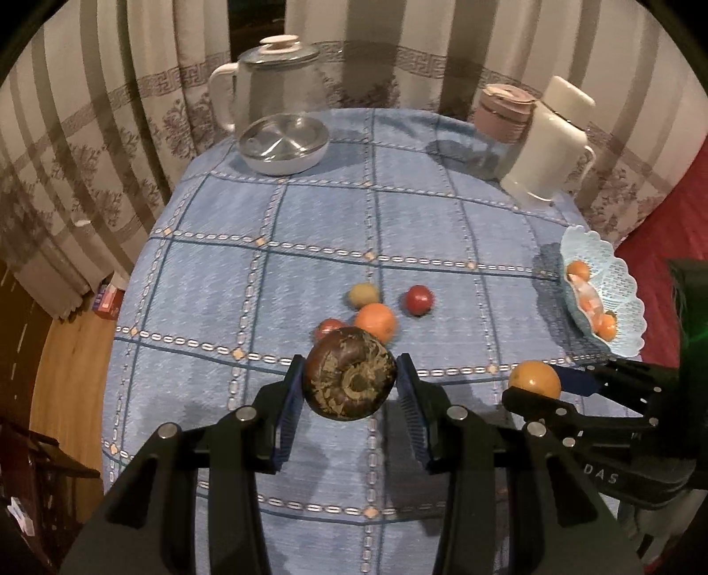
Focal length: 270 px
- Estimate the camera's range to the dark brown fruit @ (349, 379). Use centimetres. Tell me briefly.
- The distance from the camera to the dark brown fruit @ (349, 379) is 10.7 cm.
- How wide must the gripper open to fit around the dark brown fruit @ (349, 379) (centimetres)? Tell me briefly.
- The dark brown fruit @ (349, 379) is approximately 3.9 cm in width.
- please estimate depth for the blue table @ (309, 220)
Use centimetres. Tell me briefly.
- The estimated depth of the blue table @ (309, 220) from the camera is 32.4 cm.
